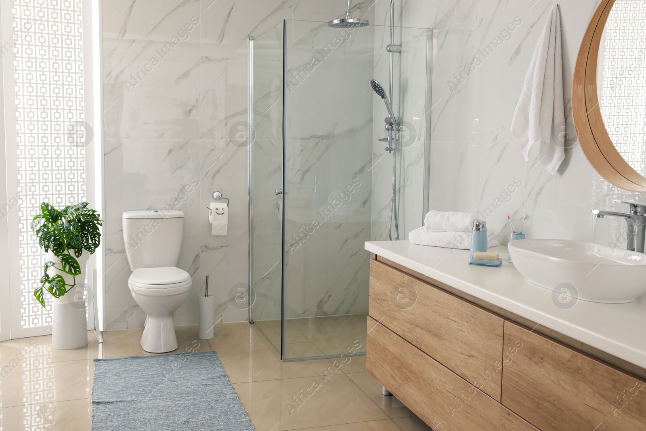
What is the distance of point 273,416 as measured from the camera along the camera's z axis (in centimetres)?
231

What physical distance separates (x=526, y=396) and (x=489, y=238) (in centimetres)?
94

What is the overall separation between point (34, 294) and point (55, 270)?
0.32m

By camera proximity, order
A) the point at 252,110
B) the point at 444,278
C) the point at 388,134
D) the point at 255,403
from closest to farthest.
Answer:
1. the point at 444,278
2. the point at 255,403
3. the point at 388,134
4. the point at 252,110

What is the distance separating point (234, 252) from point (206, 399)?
4.29ft

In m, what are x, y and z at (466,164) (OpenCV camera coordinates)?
(0.74, -0.26, 2.65)

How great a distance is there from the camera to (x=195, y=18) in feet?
11.1

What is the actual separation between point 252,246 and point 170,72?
1276mm

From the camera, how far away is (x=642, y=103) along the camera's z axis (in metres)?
1.77

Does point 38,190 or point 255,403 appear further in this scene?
point 38,190

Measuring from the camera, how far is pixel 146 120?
11.0 feet

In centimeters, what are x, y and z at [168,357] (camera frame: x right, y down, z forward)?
(-90, 82, 300)

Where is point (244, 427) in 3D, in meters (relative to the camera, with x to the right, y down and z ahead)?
(-0.34, 0.90, 2.20)

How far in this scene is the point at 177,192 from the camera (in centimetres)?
346

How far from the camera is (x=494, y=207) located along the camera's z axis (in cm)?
246

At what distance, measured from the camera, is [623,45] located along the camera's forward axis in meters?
1.81

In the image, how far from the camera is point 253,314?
11.9ft

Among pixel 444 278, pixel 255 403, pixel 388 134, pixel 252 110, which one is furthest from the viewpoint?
pixel 252 110

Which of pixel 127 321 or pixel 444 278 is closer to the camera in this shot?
pixel 444 278

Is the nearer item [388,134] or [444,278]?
[444,278]

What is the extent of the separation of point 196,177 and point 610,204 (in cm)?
250

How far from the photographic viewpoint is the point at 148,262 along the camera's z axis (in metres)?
3.30

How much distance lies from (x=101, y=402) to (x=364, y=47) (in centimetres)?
223
